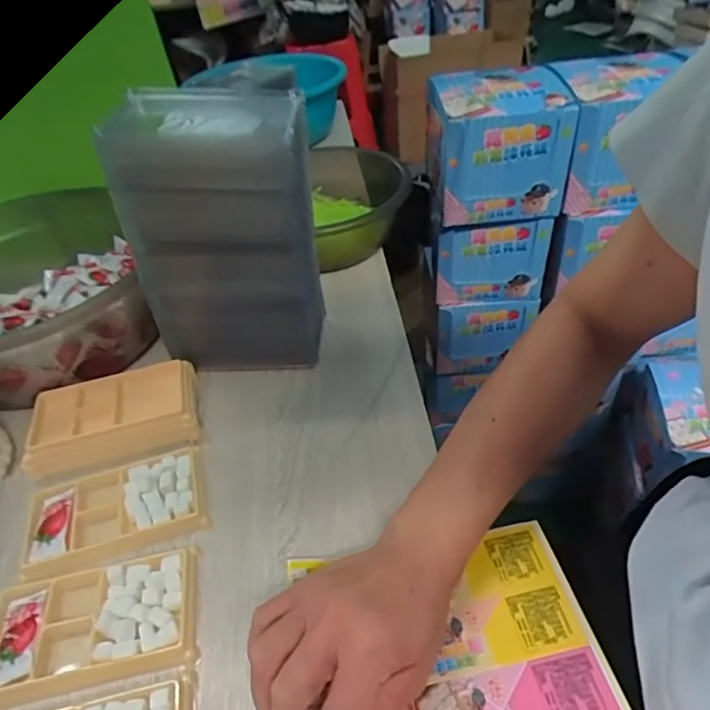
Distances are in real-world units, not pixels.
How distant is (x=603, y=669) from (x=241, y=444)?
303 mm

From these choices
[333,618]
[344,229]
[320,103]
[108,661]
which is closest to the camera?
[333,618]

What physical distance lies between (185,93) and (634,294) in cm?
36.4

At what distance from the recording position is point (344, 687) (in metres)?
0.269

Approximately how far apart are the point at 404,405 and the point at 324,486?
10.7cm

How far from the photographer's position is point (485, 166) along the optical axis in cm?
65.0

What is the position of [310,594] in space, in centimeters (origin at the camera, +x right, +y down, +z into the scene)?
(-2.5, 13.4, 30.8)

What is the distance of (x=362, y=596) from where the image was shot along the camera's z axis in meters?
0.292

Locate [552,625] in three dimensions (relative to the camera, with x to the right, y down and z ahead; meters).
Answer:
(0.118, 0.162, 0.330)

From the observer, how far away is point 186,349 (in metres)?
0.515

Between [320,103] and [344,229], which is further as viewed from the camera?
[320,103]

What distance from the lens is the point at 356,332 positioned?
1.908ft

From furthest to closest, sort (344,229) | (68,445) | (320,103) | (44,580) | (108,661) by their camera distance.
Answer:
(320,103)
(344,229)
(68,445)
(44,580)
(108,661)

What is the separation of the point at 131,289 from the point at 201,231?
11.4 centimetres

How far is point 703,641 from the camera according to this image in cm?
27.9

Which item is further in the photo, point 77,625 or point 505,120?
point 505,120

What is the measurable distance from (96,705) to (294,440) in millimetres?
223

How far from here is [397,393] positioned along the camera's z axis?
0.507 m

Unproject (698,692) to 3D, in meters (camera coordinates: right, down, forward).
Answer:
(0.167, 0.165, 0.269)

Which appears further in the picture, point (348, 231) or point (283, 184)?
point (348, 231)

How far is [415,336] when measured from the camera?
3.439ft

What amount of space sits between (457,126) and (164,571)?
53.0cm

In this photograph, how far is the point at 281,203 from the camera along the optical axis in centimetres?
41.7
